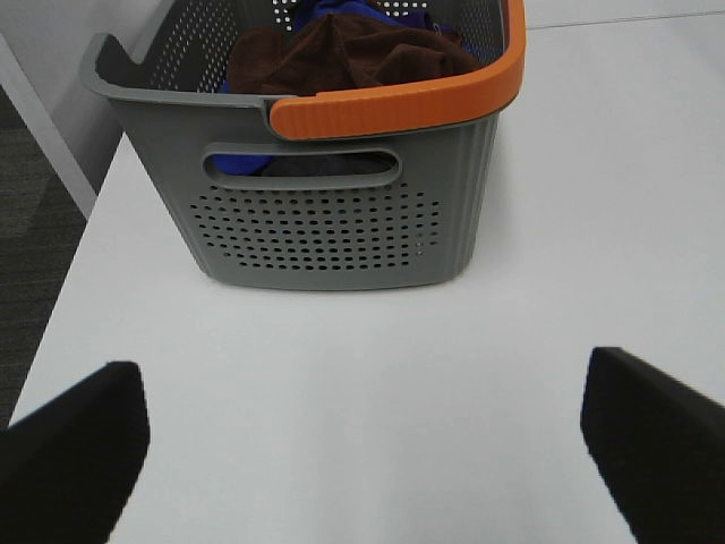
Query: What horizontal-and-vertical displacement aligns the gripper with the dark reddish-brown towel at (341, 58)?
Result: Shift 0.4 inches left and 2.1 inches up.
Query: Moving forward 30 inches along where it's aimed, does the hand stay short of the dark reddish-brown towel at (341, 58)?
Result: no
